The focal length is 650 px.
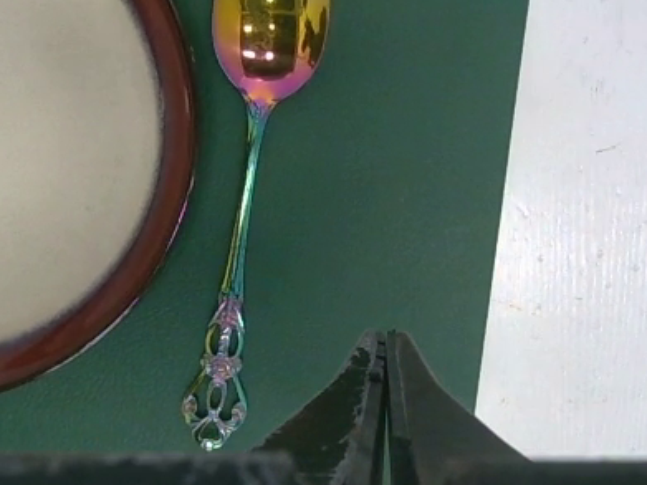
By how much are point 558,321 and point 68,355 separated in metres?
0.20

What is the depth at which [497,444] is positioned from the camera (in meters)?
0.08

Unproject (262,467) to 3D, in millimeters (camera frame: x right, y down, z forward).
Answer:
(-3, 12, 34)

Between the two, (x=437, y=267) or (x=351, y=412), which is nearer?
(x=351, y=412)

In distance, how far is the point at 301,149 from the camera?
0.26 meters

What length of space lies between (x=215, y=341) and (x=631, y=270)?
0.597ft

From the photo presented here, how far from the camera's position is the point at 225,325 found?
0.26 metres

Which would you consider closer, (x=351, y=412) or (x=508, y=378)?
(x=351, y=412)

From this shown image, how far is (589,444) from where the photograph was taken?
0.918 feet

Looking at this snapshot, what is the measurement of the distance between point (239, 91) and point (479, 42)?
3.88 inches

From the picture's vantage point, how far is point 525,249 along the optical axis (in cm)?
27.0

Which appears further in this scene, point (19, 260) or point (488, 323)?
point (488, 323)

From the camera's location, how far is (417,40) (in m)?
0.26

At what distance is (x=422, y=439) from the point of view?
8.3 cm

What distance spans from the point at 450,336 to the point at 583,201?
8.2cm

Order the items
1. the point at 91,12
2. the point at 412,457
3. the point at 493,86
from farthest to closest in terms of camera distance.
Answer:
the point at 493,86, the point at 91,12, the point at 412,457

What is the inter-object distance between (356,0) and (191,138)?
84 millimetres

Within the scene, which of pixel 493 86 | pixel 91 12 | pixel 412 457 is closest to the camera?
pixel 412 457

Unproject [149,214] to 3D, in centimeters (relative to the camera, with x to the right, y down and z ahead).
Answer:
(-6.4, -1.0, 24.8)

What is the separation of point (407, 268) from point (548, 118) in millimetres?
87

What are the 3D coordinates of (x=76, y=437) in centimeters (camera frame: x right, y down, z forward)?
(-9.8, 7.9, 26.6)

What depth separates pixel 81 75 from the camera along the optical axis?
0.24 meters

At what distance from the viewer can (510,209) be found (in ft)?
0.88
